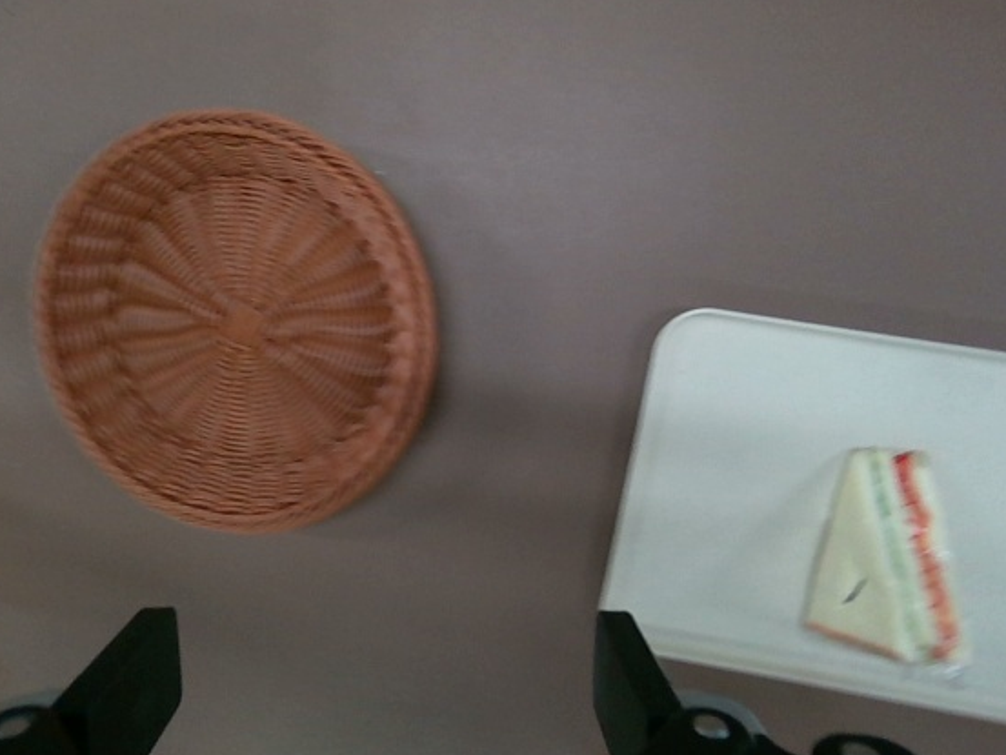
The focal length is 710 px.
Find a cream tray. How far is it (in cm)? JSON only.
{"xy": [734, 475], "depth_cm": 51.5}
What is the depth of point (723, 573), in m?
0.530
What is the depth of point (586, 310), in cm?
50.7
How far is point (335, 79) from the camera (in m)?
0.498
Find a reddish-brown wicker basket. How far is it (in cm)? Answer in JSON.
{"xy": [231, 319], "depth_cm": 52.7}
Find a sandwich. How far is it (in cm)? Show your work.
Pixel: (892, 555)
Opposite edges: (882, 655), (916, 452)
Apparent size = sqrt((916 - 882)**2 + (655 - 452)**2) = 206 px
Actual size ~ 15.3 cm
Distance from the camera = focal length * actual size / apparent size = 710 * 15.3 / 206 = 52.7 cm
